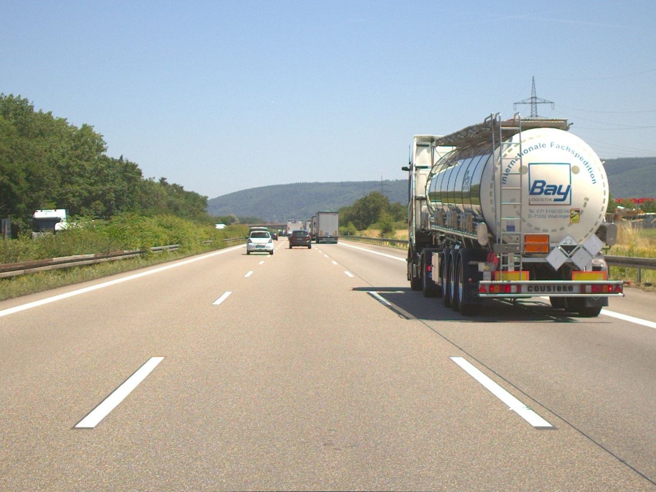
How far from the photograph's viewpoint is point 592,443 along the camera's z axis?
1014cm

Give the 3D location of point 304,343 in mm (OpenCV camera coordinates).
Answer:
(-312, 1306, 18975)

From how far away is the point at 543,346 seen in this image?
18598 mm

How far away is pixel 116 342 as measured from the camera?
1884 cm

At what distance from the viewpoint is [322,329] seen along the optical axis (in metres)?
21.3

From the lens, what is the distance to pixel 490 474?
8931mm

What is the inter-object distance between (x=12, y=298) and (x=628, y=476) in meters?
22.2

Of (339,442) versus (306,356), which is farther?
(306,356)

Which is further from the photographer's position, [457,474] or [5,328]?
[5,328]

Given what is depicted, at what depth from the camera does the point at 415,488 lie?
8.37 meters

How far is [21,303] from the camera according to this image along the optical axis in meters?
28.0

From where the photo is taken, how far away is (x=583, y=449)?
32.5 ft

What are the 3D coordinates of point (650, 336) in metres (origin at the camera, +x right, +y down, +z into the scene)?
(4.64, 1.30, 20.32)

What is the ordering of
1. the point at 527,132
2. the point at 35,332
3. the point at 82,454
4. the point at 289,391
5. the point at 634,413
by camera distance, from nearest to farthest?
the point at 82,454 < the point at 634,413 < the point at 289,391 < the point at 35,332 < the point at 527,132

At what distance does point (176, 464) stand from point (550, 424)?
3273 mm

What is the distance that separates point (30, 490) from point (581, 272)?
57.3 ft

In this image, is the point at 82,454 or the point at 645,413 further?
the point at 645,413

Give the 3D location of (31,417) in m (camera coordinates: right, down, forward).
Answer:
(-2.41, 1.38, 11.37)

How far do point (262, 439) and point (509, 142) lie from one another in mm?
16985

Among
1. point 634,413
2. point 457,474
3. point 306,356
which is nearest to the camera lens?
point 457,474

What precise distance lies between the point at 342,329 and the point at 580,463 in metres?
12.1

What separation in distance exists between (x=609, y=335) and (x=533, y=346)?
204 centimetres

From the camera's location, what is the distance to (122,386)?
1366cm
